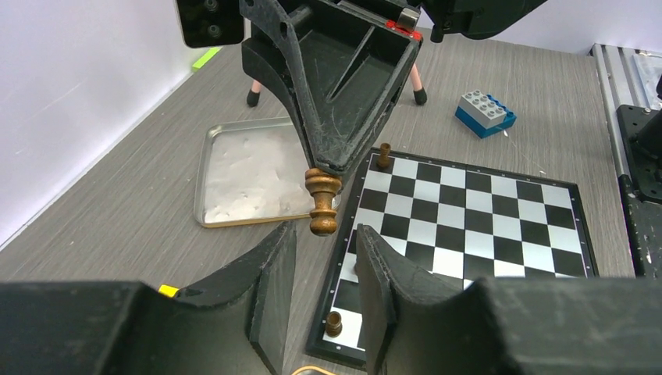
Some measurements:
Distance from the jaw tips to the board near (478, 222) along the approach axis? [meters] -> 0.145 meters
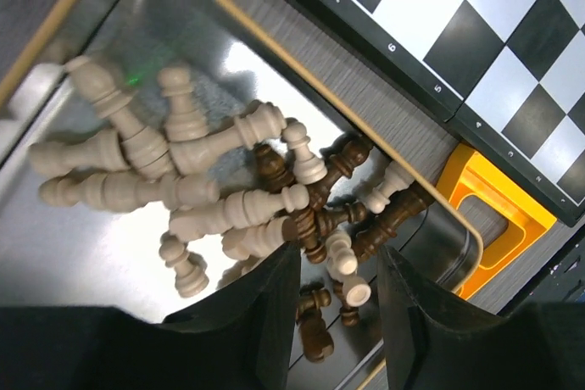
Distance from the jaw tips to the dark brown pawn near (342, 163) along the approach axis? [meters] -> 0.047 meters
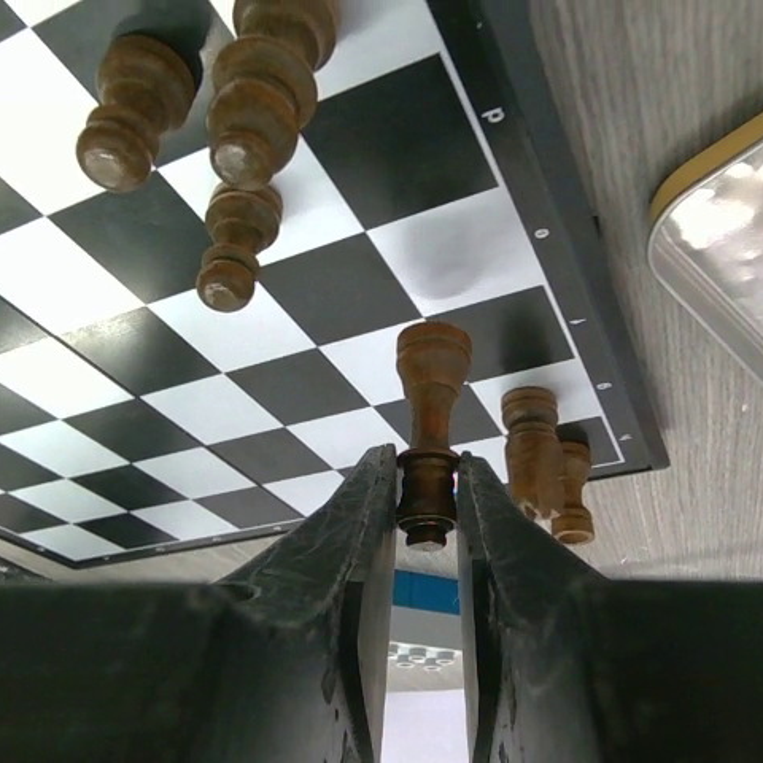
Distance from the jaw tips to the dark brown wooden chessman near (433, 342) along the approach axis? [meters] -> 0.021 meters
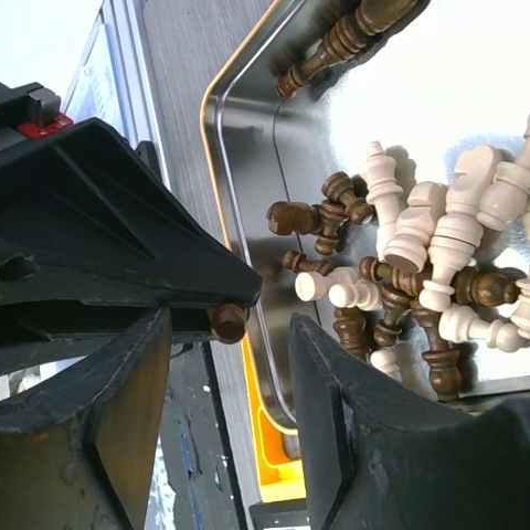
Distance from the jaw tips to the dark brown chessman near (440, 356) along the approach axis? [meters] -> 0.012 meters
